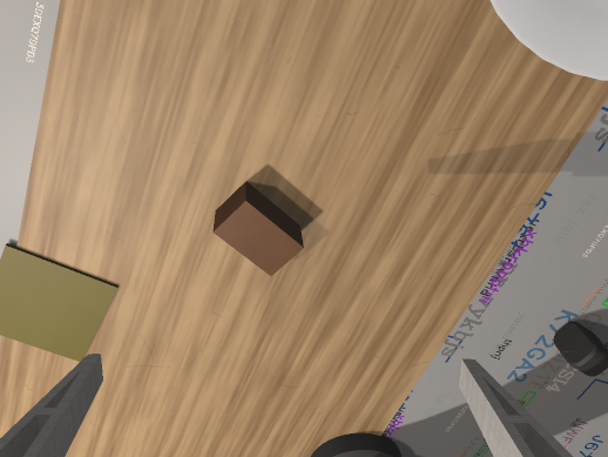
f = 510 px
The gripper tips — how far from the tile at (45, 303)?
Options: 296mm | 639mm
296mm
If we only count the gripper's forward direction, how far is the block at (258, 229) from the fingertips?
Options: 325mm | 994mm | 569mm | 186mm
186mm
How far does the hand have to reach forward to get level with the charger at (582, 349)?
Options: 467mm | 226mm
226mm
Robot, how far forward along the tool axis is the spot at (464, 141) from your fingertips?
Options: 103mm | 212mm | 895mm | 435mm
212mm
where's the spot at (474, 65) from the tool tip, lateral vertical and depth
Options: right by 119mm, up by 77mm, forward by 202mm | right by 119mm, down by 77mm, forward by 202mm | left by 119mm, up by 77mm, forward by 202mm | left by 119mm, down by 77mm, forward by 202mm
right by 119mm, up by 77mm, forward by 202mm
